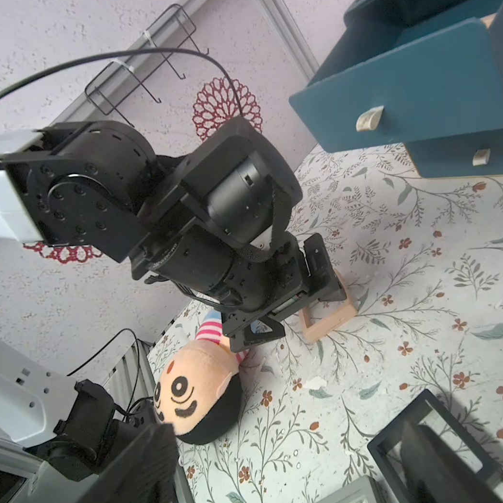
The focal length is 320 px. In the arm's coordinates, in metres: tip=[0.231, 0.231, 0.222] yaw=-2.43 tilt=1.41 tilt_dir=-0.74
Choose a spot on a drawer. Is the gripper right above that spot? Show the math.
Drawer: pixel (446, 70)
Where the gripper would land: below the image
Gap right in the image ~ 0.114 m
Gap up in the image ~ 0.184 m
Image right, in the arm's axes = (cos(yaw), sin(yaw)) = (cos(-2.43), sin(-2.43)) = (-0.757, -0.653)
Image up, in the arm's axes = (-sin(yaw), cos(yaw)) = (0.653, -0.757)
Move = gap right * image right + gap up * image up = 0.114 * (-0.757, -0.653) + 0.184 * (0.653, -0.757) = (0.034, -0.214) m
New position = tip + move = (0.231, 0.231) + (0.034, -0.214) = (0.265, 0.017) m
Distance to move = sqrt(0.034**2 + (-0.214)**2) = 0.217 m
Lined up (within 0.02 m)? 0.217 >= 0.02, so no
